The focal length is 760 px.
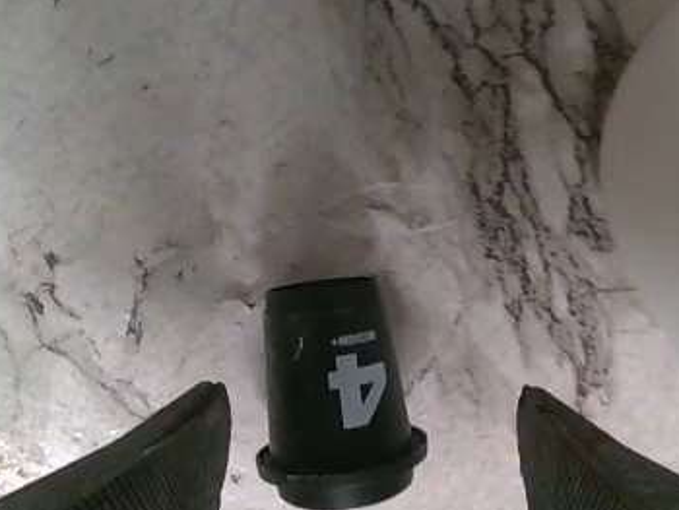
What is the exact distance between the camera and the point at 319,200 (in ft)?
0.55

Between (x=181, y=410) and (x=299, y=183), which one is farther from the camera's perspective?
(x=299, y=183)

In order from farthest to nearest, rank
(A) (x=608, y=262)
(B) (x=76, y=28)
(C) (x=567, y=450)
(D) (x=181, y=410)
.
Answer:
(A) (x=608, y=262), (B) (x=76, y=28), (D) (x=181, y=410), (C) (x=567, y=450)

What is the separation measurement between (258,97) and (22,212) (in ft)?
0.17

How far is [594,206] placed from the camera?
0.590 ft

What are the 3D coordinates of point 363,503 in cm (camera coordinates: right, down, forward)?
(0.5, 4.8, 14.5)

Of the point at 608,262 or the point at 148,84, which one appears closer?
the point at 148,84

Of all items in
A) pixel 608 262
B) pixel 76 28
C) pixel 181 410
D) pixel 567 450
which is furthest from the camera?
pixel 608 262

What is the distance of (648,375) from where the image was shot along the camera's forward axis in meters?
0.19

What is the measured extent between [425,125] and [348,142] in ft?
0.06

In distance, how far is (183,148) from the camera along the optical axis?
0.16 meters

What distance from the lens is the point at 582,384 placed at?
0.19m

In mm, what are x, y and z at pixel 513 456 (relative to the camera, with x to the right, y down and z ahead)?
(45, 52, 191)

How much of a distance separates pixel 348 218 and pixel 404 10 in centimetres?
4.5

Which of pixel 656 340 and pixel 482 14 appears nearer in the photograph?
pixel 482 14

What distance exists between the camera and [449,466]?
0.19 meters

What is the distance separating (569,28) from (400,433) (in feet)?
0.32

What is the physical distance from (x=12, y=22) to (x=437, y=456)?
13.3 centimetres

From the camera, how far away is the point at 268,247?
16.8cm

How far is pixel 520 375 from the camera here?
0.610 ft

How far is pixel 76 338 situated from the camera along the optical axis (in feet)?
0.54

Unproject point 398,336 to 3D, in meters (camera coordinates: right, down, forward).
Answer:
(0.014, 0.019, 0.178)

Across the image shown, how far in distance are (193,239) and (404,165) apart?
0.05m
